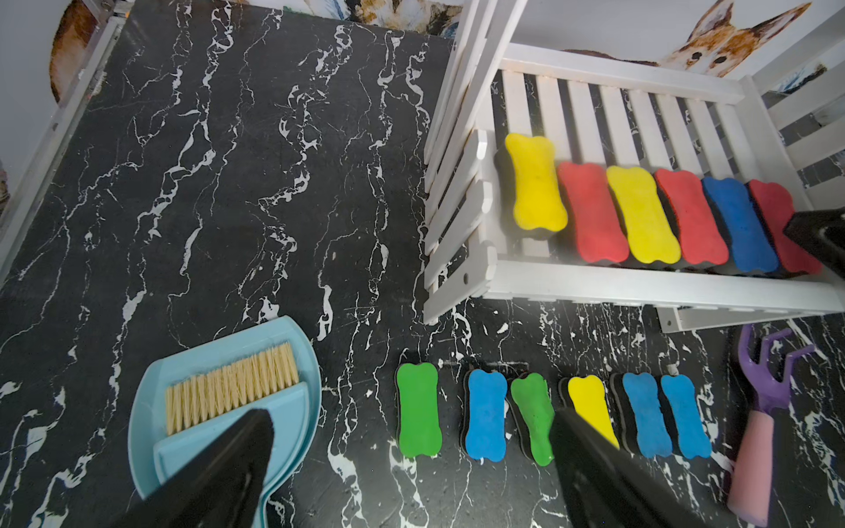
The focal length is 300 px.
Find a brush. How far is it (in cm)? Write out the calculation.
Location: (218, 401)
Opposite edges: (220, 367), (236, 408)
Size in the image = √((236 - 220)² + (408 - 367)²) = 44 px
True size ≈ 3.7 cm
Distance from the camera = focal length · true size / size in the image = 300 · 3.7 / 44 = 25.2 cm
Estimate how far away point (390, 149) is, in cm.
37.2
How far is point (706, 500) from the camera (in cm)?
29.4
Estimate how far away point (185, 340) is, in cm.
27.3
